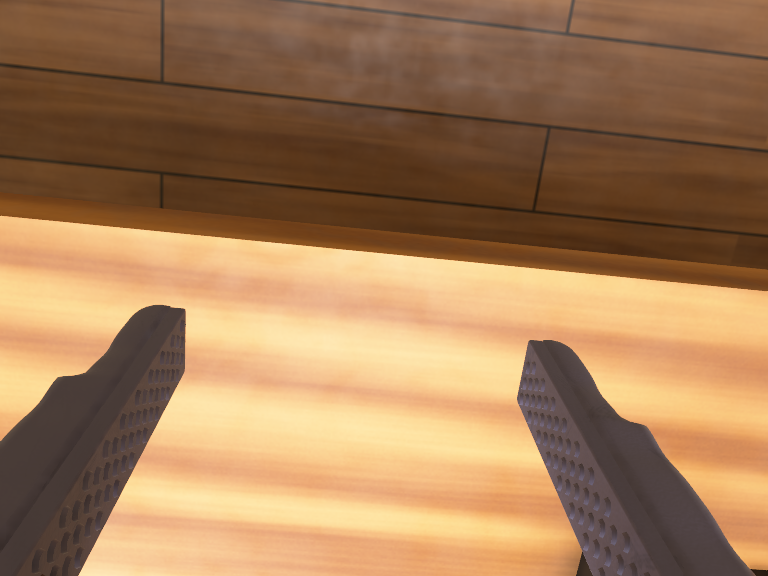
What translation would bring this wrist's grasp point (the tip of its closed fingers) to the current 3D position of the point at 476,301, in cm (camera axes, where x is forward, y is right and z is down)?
(15.7, 5.0, -1.0)

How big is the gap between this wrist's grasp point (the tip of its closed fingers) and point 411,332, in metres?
0.162

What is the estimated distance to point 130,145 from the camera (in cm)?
101.9

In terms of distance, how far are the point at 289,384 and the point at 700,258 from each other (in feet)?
3.126

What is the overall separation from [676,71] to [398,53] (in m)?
0.406

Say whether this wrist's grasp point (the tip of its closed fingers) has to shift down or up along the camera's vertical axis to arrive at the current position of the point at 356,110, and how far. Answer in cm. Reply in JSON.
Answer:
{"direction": "up", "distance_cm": 27.5}

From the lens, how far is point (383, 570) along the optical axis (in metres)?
0.375

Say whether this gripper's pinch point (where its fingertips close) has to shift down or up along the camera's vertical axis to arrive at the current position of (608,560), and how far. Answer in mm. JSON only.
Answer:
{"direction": "down", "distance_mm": 27}

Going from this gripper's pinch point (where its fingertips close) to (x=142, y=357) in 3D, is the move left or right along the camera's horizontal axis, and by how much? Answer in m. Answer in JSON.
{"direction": "left", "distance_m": 0.041}

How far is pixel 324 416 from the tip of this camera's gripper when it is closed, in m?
0.183

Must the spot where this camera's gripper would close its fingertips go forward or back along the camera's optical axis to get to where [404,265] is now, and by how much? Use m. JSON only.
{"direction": "forward", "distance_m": 0.150}

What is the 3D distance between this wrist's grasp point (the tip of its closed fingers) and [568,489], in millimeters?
60

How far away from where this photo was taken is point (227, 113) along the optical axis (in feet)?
3.308

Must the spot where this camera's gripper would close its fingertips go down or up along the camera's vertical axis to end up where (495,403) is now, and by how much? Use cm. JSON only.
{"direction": "down", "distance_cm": 4.1}

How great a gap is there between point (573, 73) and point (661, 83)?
132 millimetres

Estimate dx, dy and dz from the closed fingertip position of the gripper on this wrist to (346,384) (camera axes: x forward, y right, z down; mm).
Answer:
(169, -12, 31)

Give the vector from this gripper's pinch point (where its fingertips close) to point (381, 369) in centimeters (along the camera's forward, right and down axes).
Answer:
(16.7, 0.5, 2.3)

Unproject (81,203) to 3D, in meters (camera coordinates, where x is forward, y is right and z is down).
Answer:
(0.337, -0.147, -0.041)

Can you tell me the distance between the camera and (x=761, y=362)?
1.115 feet

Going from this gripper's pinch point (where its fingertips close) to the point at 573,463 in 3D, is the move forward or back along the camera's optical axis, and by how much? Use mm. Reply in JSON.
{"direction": "back", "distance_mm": 38}
